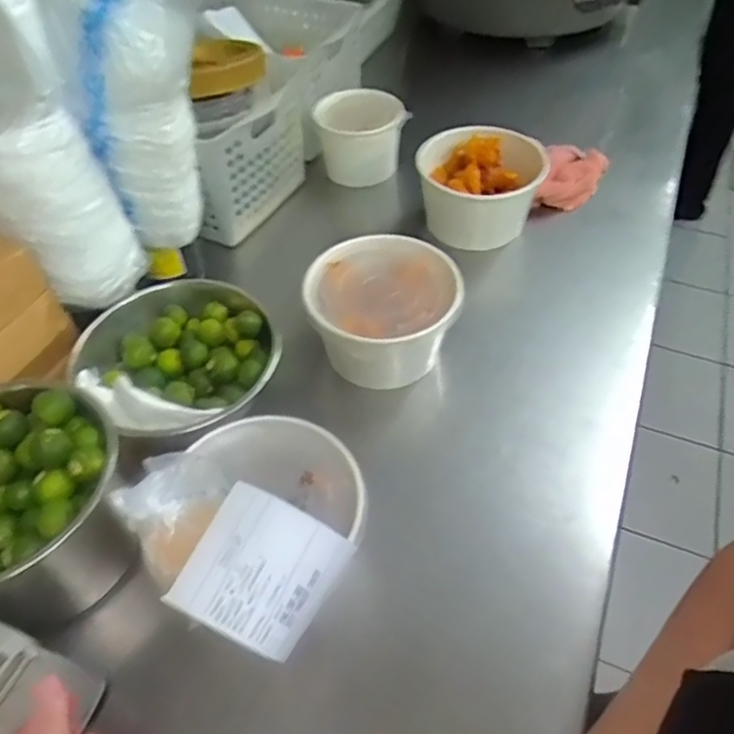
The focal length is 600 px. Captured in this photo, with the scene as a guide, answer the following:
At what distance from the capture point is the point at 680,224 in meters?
2.20

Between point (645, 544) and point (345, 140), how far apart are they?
110.5 cm

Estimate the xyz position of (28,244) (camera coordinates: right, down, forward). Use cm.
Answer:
(-26.5, -9.5, 46.3)

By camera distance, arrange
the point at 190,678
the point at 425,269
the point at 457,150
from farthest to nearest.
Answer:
the point at 457,150, the point at 425,269, the point at 190,678

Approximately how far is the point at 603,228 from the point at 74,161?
1.841 ft

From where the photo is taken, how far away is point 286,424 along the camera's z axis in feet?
1.43

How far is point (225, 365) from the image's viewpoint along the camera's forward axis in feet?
1.63

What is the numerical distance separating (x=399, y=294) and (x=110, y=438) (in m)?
0.26

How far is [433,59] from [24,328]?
0.97 metres

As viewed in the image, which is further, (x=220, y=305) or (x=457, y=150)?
(x=457, y=150)

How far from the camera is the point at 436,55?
1.15 metres

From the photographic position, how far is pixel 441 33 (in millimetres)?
1099

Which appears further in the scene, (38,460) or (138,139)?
(138,139)

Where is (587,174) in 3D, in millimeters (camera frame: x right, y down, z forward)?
(258, -225, 710)

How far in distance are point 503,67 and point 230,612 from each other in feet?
3.57

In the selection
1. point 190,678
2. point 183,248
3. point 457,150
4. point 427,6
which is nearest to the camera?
point 190,678

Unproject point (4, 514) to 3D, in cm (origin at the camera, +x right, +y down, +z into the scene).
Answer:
(-24.5, 9.9, 40.1)

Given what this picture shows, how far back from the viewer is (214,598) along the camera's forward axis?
1.090ft

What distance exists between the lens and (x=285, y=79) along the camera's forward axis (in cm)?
66.4

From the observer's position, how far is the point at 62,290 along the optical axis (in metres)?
0.49

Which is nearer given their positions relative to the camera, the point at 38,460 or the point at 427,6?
the point at 38,460

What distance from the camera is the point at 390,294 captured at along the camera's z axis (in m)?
0.53

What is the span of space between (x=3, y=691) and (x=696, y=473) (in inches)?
60.31
